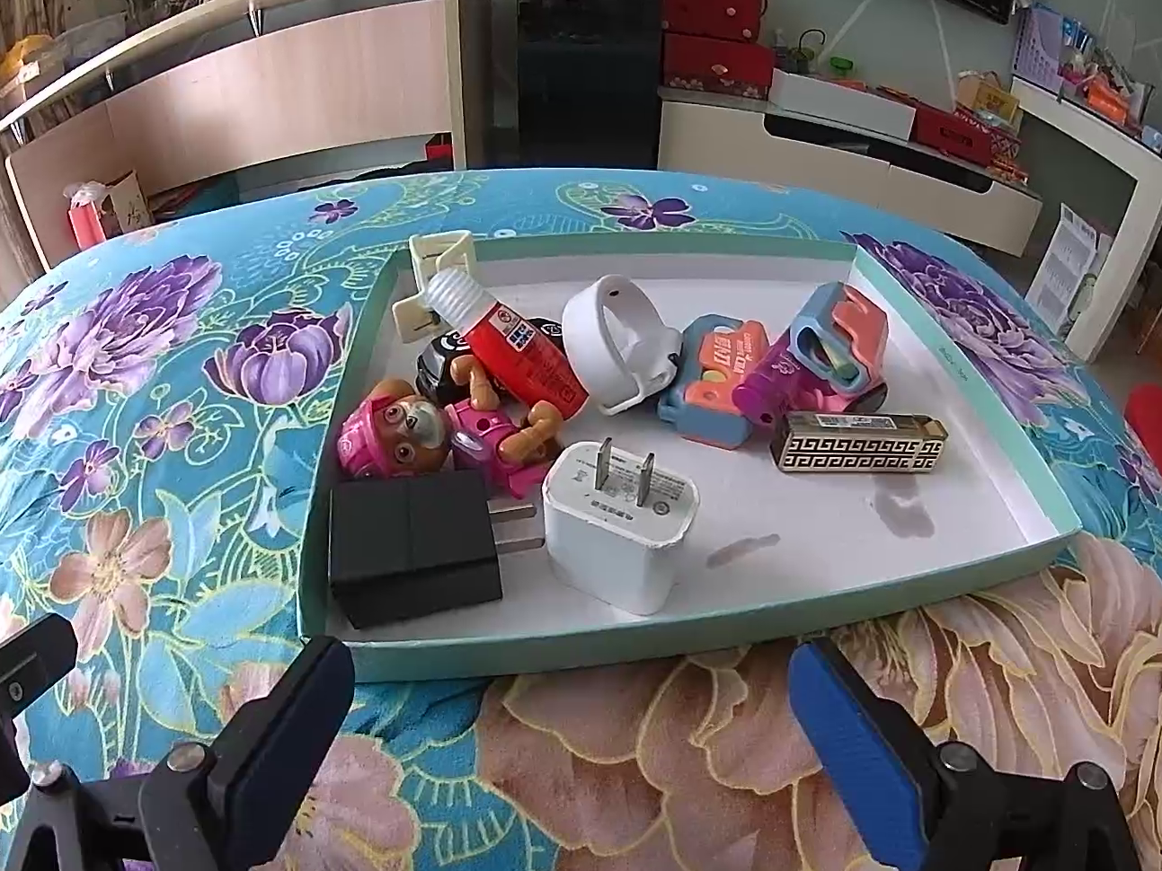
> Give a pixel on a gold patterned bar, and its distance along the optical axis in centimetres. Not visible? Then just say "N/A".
(863, 442), 19.4 centimeters
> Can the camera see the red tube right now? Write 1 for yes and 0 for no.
1
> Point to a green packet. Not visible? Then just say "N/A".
N/A
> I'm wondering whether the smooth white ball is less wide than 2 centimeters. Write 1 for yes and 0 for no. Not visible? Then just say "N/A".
N/A
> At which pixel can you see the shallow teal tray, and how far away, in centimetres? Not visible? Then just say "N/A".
(747, 618), 14.3 centimeters
